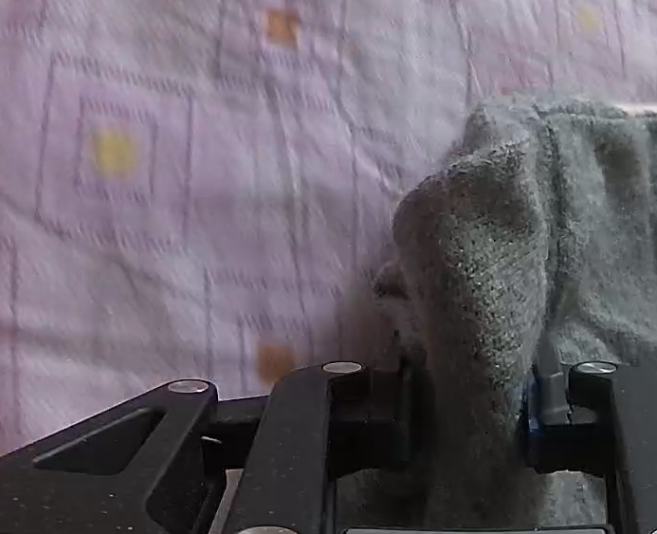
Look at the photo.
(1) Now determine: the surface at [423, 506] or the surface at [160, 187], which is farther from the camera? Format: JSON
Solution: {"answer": "surface at [160, 187]"}
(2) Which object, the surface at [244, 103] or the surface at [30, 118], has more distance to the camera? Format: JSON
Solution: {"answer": "surface at [244, 103]"}
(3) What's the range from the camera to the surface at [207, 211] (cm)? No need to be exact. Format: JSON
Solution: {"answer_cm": 17}
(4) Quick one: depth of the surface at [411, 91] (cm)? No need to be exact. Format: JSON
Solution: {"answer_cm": 20}
